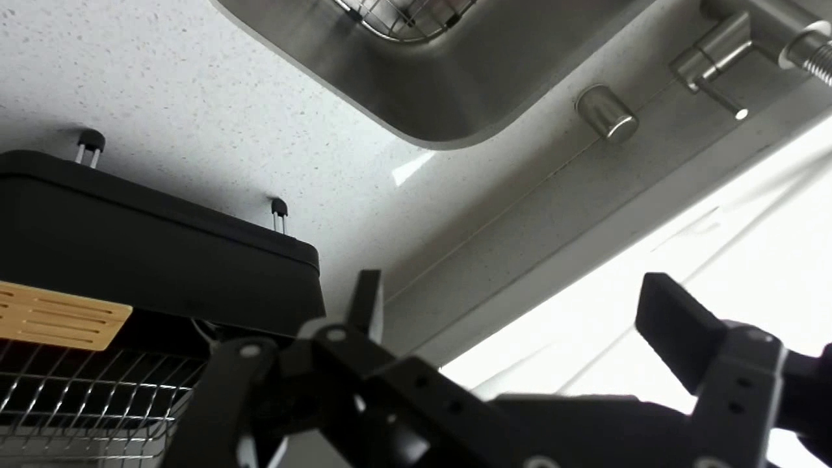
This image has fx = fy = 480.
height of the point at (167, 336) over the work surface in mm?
176
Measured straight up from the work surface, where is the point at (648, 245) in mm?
162
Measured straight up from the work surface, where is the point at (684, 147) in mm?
90
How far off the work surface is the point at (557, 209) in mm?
54
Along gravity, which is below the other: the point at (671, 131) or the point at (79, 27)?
point at (79, 27)
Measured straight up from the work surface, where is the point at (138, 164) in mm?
0
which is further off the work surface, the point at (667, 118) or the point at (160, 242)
point at (160, 242)
